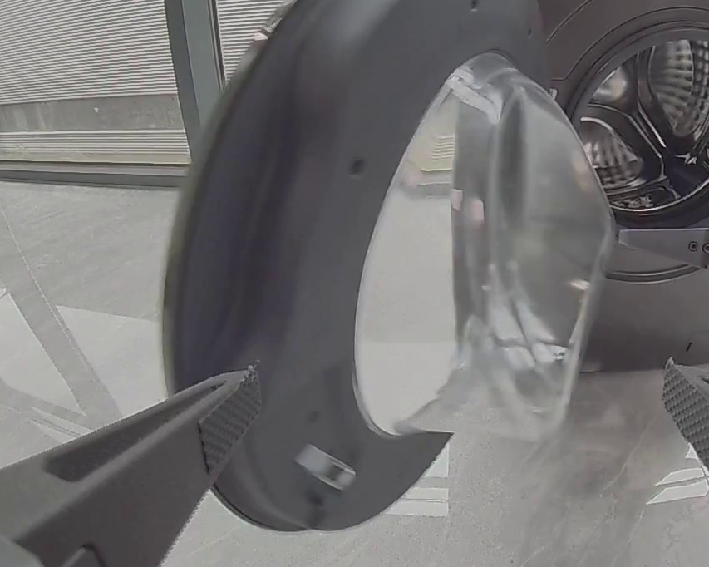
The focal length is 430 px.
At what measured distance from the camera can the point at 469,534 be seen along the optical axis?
1.893 ft

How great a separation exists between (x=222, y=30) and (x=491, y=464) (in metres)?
1.325

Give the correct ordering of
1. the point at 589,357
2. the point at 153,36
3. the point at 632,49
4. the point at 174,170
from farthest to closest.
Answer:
the point at 174,170 → the point at 153,36 → the point at 589,357 → the point at 632,49

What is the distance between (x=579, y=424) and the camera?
669mm

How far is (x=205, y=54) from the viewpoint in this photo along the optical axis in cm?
117.7

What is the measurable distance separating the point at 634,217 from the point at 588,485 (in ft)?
1.352

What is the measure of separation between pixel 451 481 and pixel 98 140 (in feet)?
5.435

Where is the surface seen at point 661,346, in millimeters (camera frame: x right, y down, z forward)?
(519, 139, 652)

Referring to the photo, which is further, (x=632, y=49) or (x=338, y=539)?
(x=338, y=539)

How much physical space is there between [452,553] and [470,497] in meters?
0.087

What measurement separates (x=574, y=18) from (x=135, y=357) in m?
0.981

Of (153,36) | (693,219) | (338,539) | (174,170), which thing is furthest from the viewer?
(174,170)

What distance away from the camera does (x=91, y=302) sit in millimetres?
1049

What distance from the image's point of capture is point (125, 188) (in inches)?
60.76

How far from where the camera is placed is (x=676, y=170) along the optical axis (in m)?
0.576

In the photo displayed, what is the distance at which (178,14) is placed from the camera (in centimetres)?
104.2

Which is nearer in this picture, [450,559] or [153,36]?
[450,559]

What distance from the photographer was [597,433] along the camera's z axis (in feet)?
2.122

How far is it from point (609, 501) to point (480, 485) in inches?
7.50

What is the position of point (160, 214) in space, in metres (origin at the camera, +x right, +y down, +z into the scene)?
(-0.627, -0.196, 1.373)

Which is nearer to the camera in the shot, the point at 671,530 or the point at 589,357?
the point at 671,530

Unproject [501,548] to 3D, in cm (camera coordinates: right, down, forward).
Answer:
(17.8, 37.2, 55.2)

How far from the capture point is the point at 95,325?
0.983 m
